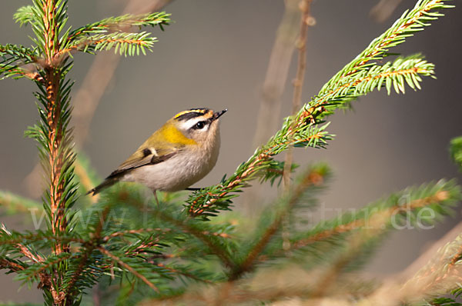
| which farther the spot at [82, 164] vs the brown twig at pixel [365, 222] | The spot at [82, 164] |
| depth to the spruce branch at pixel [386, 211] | 13 inches |
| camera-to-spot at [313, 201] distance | 13 inches |
